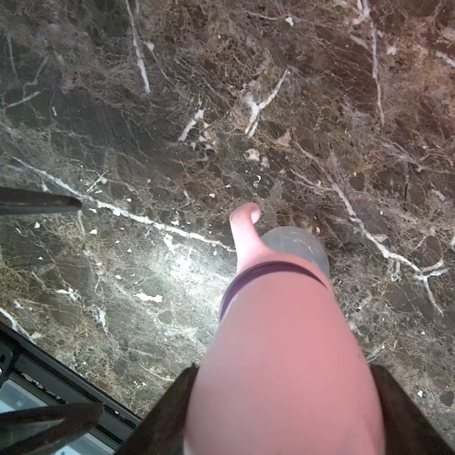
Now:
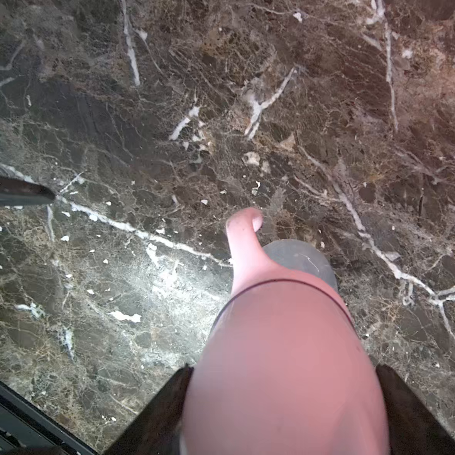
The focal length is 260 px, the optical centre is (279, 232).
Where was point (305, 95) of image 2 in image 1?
[298, 94]
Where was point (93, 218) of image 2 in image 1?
[116, 213]
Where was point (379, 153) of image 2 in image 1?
[368, 145]
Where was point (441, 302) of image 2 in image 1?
[426, 278]
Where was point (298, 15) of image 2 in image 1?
[289, 19]
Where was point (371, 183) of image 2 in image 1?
[360, 173]
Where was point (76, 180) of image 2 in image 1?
[100, 180]
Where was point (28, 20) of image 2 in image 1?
[49, 38]
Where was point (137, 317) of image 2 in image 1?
[159, 298]
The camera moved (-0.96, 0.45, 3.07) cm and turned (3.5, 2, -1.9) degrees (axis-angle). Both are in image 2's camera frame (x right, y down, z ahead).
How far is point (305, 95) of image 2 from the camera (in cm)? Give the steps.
Same point in image 1: (298, 94)
Lens distortion: small, but non-square pixels can throw off triangulation
Depth ≈ 23.5 cm
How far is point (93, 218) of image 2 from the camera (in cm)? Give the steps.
Same point in image 1: (116, 213)
Lens distortion: small
With the camera's turn undone = (116, 213) rotated by (-3.5, -2, 1.9) degrees = (104, 223)
Shift in x = 104 − 93 = 11 px
Pixels from centre = 104 − 279 = -175 px
Depth = (focal length × move right − pixels from centre × move ahead) / shift = (260 × (-0.96) − (-175) × 3.07) / 11 = (-249.6 − (-537.25)) / 11 = 287.65 / 11 = 26.1 cm
